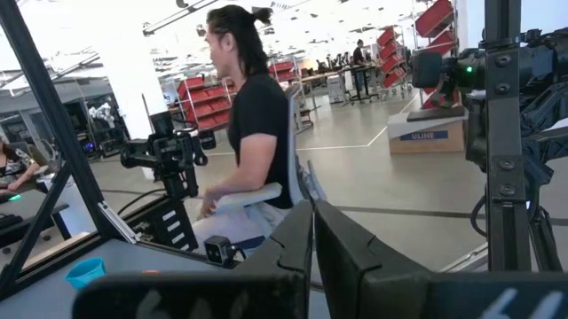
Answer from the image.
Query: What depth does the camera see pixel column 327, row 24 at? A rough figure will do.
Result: I'd estimate 4.55 meters.
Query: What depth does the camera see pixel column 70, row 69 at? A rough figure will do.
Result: I'd estimate 3.82 meters.
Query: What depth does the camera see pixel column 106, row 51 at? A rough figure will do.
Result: I'd estimate 3.42 meters.
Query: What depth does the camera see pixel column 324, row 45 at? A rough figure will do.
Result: I'd estimate 4.67 meters.
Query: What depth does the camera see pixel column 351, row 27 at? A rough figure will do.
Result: I'd estimate 4.49 meters.
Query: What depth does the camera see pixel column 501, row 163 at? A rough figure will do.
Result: I'd estimate 0.22 meters.
